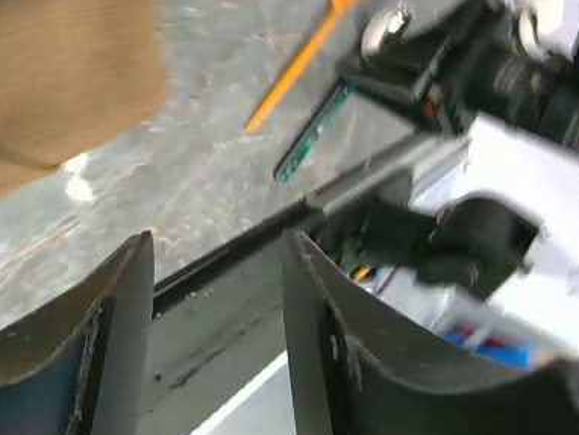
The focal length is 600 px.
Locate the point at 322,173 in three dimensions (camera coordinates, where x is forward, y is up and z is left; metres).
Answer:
(0.523, 0.039, -0.027)

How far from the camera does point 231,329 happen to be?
1.523 ft

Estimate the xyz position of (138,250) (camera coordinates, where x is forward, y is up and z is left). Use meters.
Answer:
(0.125, -0.007, 0.032)

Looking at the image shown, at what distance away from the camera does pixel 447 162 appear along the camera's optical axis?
0.787 metres

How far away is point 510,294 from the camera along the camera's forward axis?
535 mm

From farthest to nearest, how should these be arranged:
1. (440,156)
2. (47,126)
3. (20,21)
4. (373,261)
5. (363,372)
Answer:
(440,156)
(373,261)
(47,126)
(20,21)
(363,372)

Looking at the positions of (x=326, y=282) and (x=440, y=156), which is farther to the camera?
(x=440, y=156)

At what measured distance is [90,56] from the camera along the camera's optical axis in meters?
0.265

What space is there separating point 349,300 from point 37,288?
0.247 m

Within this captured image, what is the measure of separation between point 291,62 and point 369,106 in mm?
144

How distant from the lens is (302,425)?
0.374 feet

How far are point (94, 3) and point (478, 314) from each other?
0.800m

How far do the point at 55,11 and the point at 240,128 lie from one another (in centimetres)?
18.5

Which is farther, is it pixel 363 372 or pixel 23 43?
pixel 23 43

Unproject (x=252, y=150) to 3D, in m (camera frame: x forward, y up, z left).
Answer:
(0.428, 0.049, 0.027)

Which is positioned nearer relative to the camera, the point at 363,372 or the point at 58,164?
the point at 363,372

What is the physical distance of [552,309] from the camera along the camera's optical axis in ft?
1.709

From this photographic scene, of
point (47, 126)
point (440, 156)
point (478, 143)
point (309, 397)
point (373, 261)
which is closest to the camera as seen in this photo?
point (309, 397)

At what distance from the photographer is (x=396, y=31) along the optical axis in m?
0.529

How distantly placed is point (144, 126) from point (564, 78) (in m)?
0.282

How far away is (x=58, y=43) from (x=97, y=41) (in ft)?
0.067

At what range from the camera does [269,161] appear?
451 millimetres

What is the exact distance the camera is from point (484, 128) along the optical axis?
83.3cm
